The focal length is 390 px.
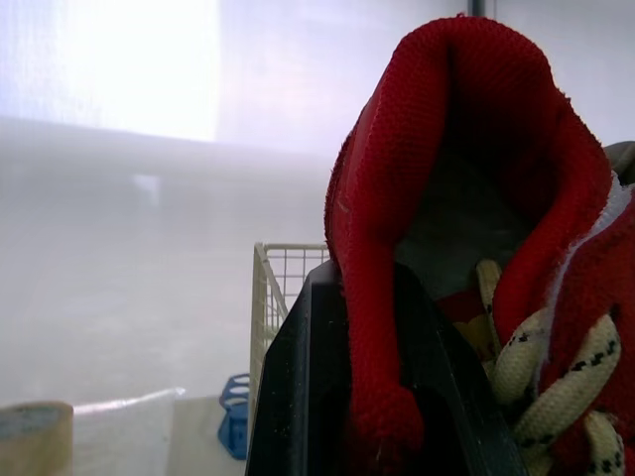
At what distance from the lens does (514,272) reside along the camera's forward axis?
2.73 inches

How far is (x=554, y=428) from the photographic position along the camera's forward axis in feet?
0.197

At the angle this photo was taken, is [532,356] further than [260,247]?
No

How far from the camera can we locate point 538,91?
2.76 inches

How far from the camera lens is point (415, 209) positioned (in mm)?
69

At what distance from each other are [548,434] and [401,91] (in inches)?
2.36

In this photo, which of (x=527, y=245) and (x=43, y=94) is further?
(x=43, y=94)

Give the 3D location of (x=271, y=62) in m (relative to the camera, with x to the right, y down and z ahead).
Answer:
(-0.093, -0.338, 0.744)

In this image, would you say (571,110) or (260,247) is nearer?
(571,110)

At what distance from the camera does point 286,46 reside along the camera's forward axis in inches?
29.58

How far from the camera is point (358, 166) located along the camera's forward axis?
69 mm

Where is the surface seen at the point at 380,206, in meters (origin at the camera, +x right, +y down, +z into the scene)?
(0.010, -0.005, 0.066)

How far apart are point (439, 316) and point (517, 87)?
1.69 inches

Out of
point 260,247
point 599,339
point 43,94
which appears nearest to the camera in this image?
point 599,339

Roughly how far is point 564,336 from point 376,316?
0.031 meters

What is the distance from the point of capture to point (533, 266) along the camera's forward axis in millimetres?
66

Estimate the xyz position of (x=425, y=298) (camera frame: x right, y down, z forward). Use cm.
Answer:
(2.0, 1.1, 7.3)

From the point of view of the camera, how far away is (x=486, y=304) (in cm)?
8.2

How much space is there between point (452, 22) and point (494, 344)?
0.061 m

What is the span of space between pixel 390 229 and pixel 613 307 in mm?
39

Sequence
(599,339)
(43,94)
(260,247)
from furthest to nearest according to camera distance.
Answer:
(43,94)
(260,247)
(599,339)

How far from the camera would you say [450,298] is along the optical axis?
0.301ft
